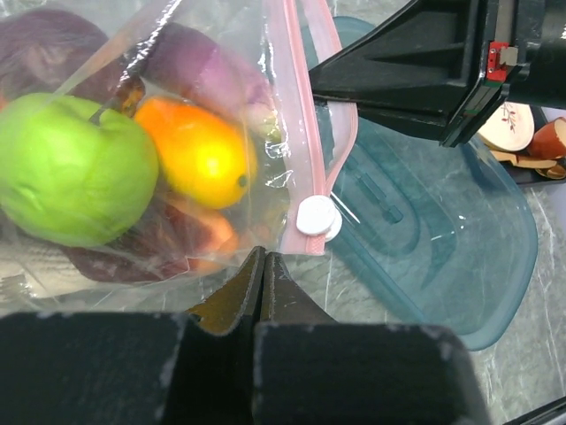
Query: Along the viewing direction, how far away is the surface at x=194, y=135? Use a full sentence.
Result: The camera is separated from the surface at x=194, y=135 by 183 millimeters.
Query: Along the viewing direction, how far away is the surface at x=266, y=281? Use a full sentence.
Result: The camera is separated from the surface at x=266, y=281 by 106 millimeters.
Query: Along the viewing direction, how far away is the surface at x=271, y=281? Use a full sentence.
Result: The camera is separated from the surface at x=271, y=281 by 104 millimeters.
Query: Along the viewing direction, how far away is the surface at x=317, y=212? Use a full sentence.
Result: The camera is separated from the surface at x=317, y=212 by 160 millimeters.
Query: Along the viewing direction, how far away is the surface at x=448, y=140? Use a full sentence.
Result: The camera is separated from the surface at x=448, y=140 by 203 millimeters.
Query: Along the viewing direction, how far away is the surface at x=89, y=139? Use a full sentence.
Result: The camera is separated from the surface at x=89, y=139 by 158 millimeters.
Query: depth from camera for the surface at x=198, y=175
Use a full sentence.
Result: The surface at x=198, y=175 appears at a camera distance of 182 millimeters.
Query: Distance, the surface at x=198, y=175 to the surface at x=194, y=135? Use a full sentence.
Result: The surface at x=194, y=135 lies at a distance from the surface at x=198, y=175 of about 22 millimeters.
